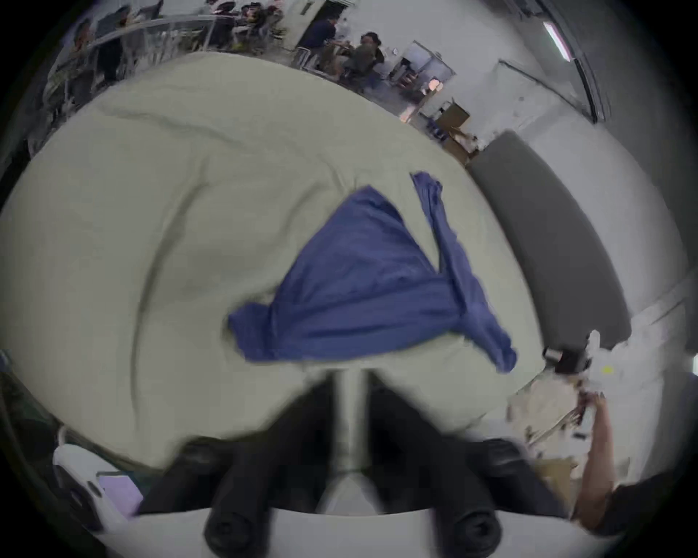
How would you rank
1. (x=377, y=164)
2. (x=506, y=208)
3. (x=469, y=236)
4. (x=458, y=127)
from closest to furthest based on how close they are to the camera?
(x=377, y=164)
(x=469, y=236)
(x=506, y=208)
(x=458, y=127)

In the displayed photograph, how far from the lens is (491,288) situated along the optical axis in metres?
0.535

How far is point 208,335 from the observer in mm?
174

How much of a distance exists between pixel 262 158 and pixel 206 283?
0.253 metres

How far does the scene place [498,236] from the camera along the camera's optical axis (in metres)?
0.839

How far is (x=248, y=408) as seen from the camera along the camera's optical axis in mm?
164

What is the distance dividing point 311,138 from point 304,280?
0.373 meters

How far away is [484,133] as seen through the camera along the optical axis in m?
5.348

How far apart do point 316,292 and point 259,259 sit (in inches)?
3.22

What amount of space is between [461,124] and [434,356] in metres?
5.943

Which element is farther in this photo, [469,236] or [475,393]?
[469,236]

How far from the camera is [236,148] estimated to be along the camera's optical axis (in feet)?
0.955

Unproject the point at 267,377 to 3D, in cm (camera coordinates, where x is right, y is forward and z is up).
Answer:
(-8.4, 18.7, -10.0)

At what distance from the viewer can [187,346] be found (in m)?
0.159

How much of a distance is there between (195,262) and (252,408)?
170 millimetres

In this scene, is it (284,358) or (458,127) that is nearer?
(284,358)

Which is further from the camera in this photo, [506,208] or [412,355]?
[506,208]

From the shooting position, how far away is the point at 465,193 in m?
0.859

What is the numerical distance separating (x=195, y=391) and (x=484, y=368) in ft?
1.643

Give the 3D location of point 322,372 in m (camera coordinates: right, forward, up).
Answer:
(-0.030, 0.216, -0.104)

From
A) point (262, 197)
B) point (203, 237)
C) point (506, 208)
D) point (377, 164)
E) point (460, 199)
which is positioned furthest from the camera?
point (506, 208)

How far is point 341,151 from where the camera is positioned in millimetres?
446

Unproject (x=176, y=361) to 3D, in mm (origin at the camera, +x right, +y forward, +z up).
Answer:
(-170, 147, -81)
